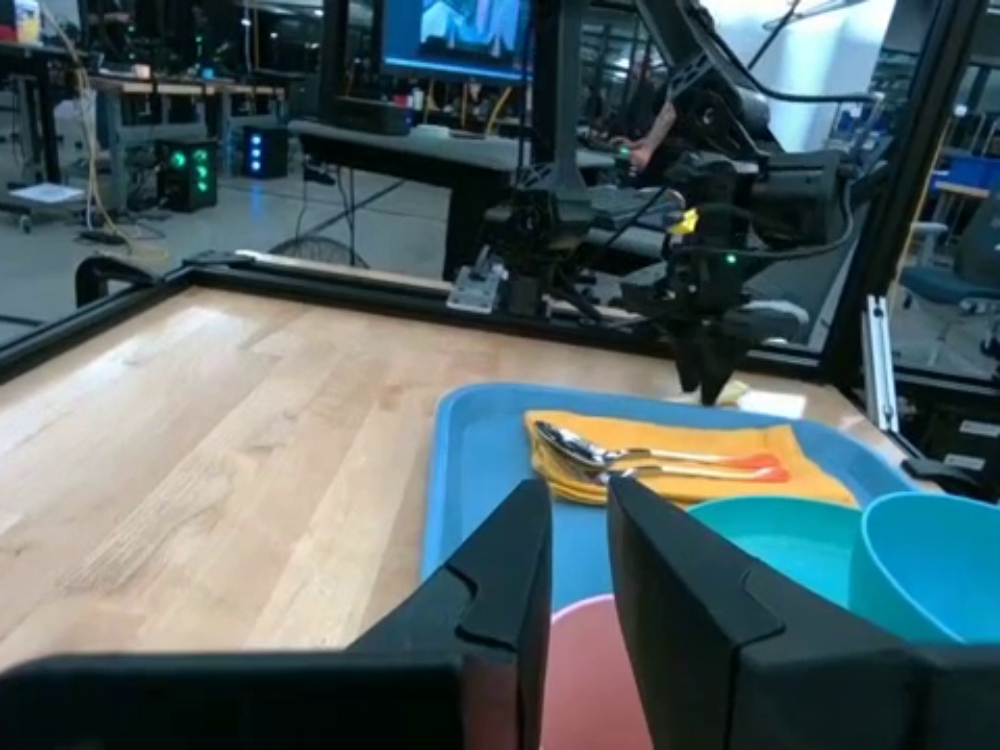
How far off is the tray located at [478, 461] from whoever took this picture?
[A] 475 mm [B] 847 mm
A
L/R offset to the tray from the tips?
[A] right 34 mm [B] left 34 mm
B
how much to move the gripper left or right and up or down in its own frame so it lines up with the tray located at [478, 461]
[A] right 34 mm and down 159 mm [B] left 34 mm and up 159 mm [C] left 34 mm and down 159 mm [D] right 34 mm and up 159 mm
C
